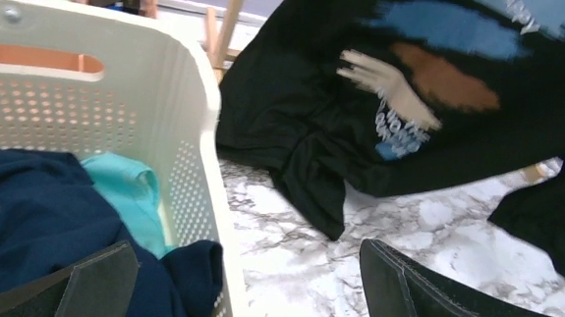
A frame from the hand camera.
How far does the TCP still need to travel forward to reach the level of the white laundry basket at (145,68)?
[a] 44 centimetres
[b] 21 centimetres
[b] 21 centimetres
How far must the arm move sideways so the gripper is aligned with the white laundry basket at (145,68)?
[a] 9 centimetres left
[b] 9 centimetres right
[a] 9 centimetres left
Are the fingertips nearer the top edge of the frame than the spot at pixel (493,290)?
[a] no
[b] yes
[b] yes
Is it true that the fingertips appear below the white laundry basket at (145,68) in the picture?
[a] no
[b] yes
[b] yes
